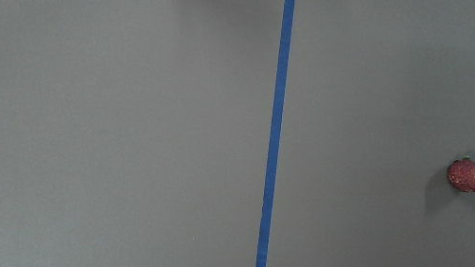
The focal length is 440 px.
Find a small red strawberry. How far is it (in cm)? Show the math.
Pixel: (465, 174)
Edge pixels: (465, 157), (465, 191)
Span in pixels = 191 - 157 = 34 px
Real span ≈ 3.2 cm
Depth = focal length * real span / span in pixels = 440 * 3.2 / 34 = 41.4 cm
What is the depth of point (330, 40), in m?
0.426
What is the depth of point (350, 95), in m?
0.428
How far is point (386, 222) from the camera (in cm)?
43.0
